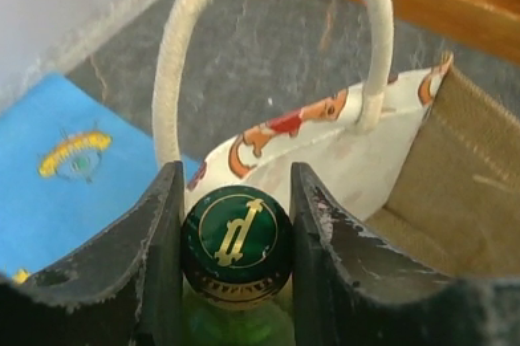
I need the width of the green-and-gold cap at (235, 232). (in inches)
0.7 inches wide.

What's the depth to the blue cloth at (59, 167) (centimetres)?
Depth: 37.7 centimetres.

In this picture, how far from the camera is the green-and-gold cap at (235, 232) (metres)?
Estimated at 0.111 metres.

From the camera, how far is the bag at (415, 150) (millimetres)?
Close to 297 millimetres.

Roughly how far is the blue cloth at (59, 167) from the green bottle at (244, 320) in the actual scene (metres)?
Around 0.294 metres, point to point.

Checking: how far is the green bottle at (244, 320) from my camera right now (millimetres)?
The camera is 118 millimetres from the green bottle at (244, 320).

